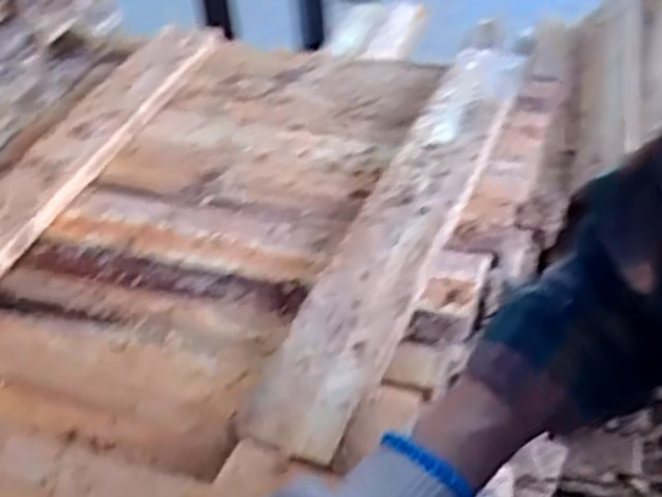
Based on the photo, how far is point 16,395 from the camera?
596 millimetres

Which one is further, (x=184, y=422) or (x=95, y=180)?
(x=95, y=180)

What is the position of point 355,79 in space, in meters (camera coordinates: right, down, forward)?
(0.025, -0.176, 0.895)

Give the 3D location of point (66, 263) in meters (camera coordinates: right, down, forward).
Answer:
(-0.221, 0.013, 0.710)

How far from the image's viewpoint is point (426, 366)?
0.60 metres

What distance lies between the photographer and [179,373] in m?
0.61

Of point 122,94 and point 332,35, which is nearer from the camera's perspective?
point 122,94

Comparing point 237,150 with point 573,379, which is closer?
point 573,379

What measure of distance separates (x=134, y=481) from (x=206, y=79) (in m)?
0.54

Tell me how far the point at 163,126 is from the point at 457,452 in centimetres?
55.2

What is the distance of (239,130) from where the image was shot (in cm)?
85.2

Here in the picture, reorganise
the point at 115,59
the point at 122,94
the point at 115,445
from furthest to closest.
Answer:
the point at 115,59 > the point at 122,94 > the point at 115,445

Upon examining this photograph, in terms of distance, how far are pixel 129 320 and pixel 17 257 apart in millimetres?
141

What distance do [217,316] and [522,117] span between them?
1.192 ft

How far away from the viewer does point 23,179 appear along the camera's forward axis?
0.78 metres

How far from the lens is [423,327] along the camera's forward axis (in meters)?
0.62

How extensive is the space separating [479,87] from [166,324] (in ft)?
1.26

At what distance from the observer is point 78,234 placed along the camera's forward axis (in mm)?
742

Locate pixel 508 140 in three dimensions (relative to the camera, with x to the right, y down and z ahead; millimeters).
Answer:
(163, -99, 789)

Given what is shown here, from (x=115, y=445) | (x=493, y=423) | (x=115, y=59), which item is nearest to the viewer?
(x=493, y=423)

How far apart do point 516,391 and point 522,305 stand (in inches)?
2.09

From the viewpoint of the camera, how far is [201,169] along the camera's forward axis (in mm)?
797

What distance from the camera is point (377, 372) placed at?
0.58 metres
